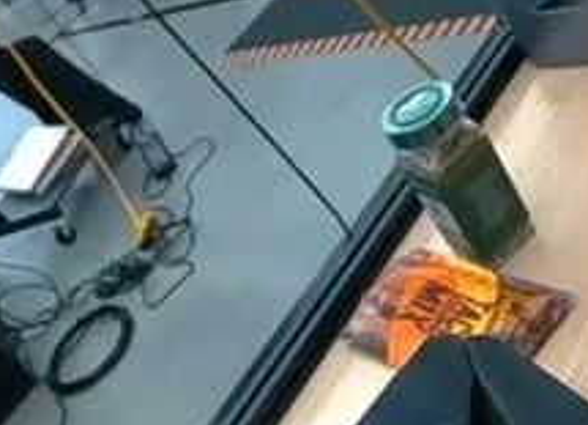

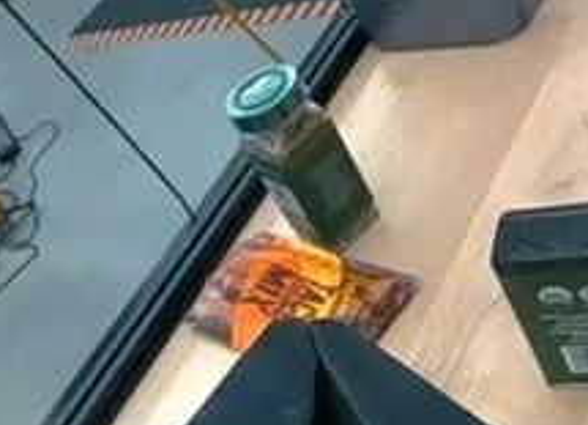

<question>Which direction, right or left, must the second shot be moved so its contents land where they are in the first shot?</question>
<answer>right</answer>
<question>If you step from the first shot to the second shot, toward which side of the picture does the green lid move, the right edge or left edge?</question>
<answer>left edge</answer>
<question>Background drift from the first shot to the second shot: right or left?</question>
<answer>left</answer>
